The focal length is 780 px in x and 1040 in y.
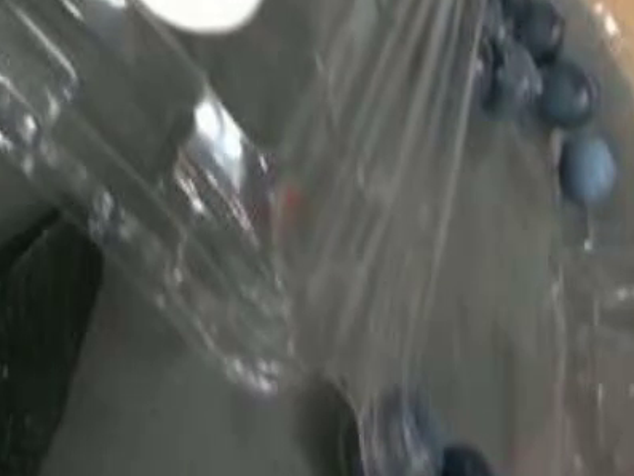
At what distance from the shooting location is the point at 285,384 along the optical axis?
0.149 m

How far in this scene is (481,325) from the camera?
0.688ft

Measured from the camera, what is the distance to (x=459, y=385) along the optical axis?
0.633 ft

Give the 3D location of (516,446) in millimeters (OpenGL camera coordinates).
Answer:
(53, -40, -206)

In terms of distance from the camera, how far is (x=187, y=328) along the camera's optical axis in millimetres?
133

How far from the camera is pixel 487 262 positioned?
0.220 m

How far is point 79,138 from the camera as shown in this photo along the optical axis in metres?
0.122

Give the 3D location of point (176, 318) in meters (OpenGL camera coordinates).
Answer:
(-0.023, -0.010, -0.131)

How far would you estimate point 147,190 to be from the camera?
12.9cm

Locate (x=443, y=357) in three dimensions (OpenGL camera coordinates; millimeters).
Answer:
(31, -21, -190)

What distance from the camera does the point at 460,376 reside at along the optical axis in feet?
0.638

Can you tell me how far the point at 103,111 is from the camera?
0.127 m
